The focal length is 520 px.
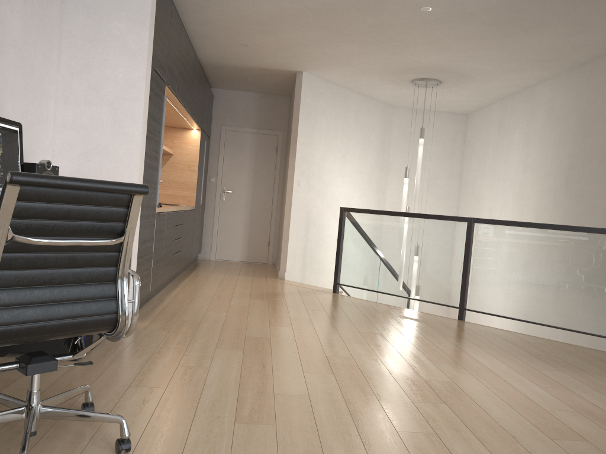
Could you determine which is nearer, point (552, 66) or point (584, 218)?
point (584, 218)

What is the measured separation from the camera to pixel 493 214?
7278mm

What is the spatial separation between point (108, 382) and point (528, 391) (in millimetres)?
2337

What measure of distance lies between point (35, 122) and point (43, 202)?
2033 mm

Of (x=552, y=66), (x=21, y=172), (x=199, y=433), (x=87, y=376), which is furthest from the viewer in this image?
(x=552, y=66)

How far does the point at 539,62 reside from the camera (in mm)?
5559

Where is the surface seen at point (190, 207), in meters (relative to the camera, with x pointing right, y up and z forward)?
(-1.42, 0.25, 6.65)

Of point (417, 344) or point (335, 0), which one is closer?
point (417, 344)

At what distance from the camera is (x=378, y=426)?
2.37 metres

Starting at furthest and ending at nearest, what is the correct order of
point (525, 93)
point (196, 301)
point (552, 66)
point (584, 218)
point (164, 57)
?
point (525, 93)
point (552, 66)
point (584, 218)
point (196, 301)
point (164, 57)

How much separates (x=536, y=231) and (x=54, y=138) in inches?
157

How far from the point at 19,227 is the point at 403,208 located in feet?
18.3

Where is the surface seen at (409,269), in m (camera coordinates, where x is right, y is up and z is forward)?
(1.12, -0.45, 5.48)

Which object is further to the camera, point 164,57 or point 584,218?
point 584,218

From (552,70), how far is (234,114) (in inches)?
180

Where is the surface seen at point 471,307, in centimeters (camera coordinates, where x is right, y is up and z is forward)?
(162, -77, 504)

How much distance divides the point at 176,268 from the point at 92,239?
13.5ft

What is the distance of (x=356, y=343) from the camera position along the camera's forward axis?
12.6 feet

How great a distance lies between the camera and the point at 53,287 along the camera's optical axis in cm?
176

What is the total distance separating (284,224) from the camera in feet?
22.6

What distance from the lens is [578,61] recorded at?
5.39m

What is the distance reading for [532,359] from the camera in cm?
381

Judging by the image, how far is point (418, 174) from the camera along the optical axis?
661 cm
